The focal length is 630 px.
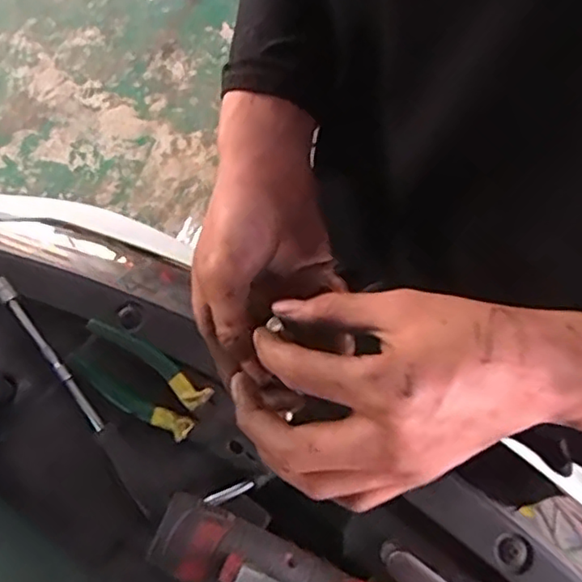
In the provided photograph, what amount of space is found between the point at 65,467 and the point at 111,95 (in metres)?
1.342

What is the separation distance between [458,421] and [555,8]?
16.5 centimetres

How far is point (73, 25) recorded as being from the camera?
68.73 inches

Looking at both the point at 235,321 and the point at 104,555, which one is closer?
the point at 235,321

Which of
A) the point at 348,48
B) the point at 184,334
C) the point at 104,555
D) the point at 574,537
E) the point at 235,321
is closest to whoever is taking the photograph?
the point at 235,321

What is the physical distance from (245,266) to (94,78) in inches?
60.58

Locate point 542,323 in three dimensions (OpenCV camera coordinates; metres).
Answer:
(0.103, 0.013, 0.265)

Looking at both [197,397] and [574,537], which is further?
[574,537]

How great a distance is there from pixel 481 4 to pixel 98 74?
1588 millimetres

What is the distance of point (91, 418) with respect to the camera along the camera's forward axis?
0.502 meters

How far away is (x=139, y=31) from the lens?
5.620ft

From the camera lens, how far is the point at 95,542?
47.8 centimetres

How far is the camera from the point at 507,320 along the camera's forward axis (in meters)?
0.261

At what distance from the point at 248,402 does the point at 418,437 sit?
0.255ft

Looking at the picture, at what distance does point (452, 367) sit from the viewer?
24.5 centimetres

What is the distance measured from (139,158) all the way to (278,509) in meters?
1.203

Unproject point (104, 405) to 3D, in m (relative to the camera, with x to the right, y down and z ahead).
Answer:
(-0.155, 0.094, 0.516)

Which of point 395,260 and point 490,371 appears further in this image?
point 395,260

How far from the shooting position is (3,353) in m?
0.557

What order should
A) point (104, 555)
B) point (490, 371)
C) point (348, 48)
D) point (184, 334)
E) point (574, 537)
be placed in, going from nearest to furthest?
1. point (490, 371)
2. point (348, 48)
3. point (104, 555)
4. point (184, 334)
5. point (574, 537)

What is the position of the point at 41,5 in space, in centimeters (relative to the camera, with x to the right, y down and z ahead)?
(-73.2, -83.8, 178.9)

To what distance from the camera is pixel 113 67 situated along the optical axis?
166.2cm

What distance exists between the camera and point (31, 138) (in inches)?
62.07
